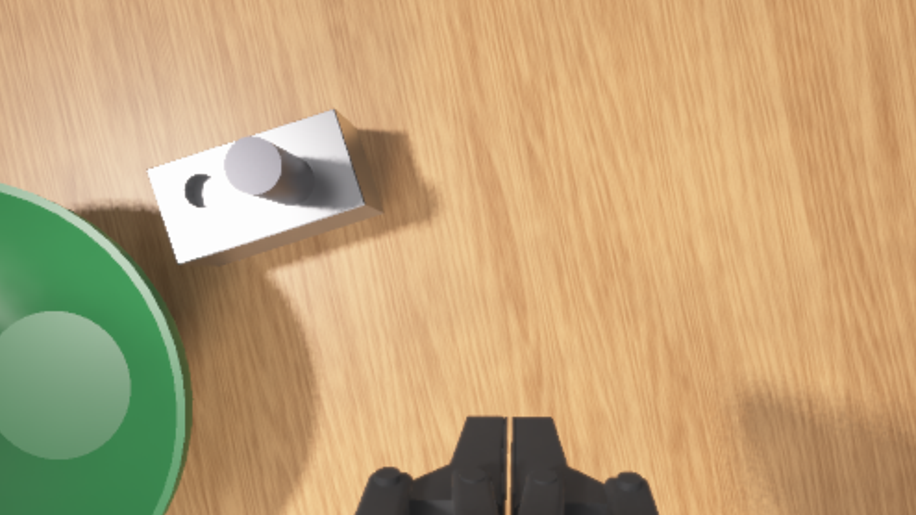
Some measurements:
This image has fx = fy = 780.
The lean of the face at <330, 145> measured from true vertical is 90°.
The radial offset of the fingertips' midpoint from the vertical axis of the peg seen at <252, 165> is 11.5 centimeters.
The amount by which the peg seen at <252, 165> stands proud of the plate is 4.1 centimeters.
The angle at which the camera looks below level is 85°.
